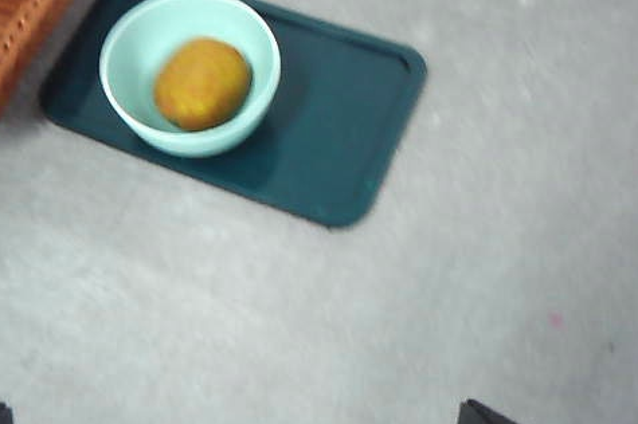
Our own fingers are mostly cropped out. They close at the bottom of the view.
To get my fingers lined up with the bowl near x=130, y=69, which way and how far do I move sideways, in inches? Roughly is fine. Left 3 inches.
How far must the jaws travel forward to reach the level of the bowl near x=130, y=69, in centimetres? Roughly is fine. 35 centimetres.
